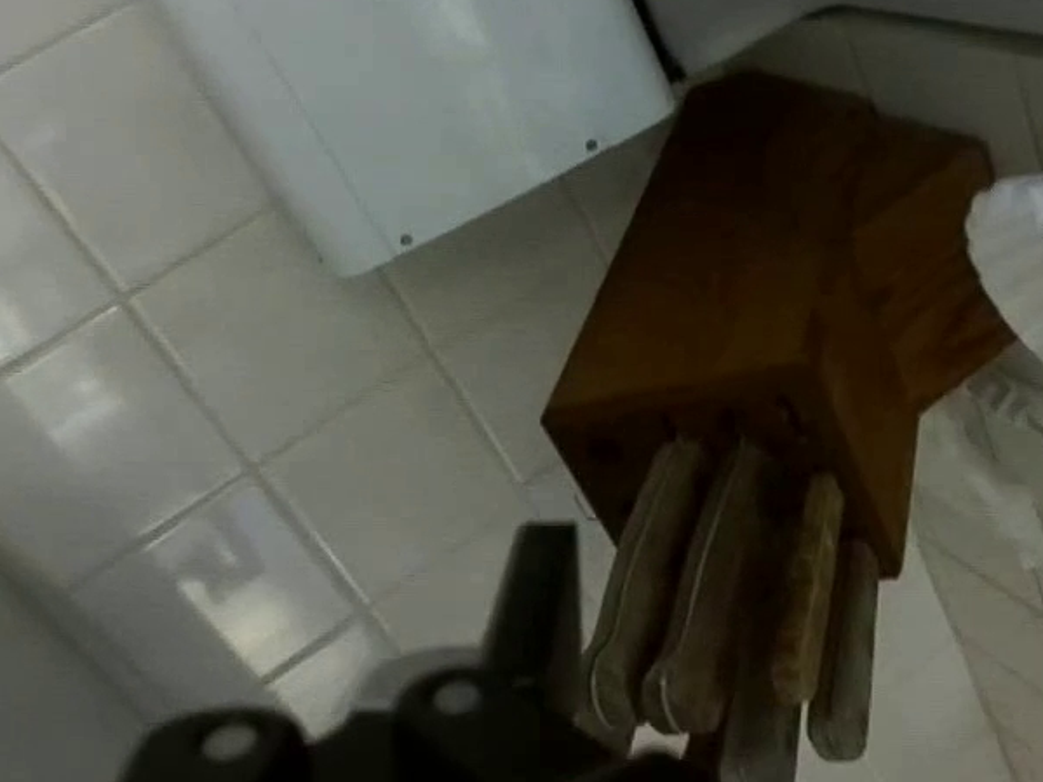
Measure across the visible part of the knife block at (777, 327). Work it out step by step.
Physical span ≈ 16.0 cm
Edges: (615, 254), (933, 398)
Apparent span = √((933 - 615)² + (398 - 254)²) = 349 px
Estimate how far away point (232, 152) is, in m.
0.62
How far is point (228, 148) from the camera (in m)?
0.62
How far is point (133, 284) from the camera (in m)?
0.62
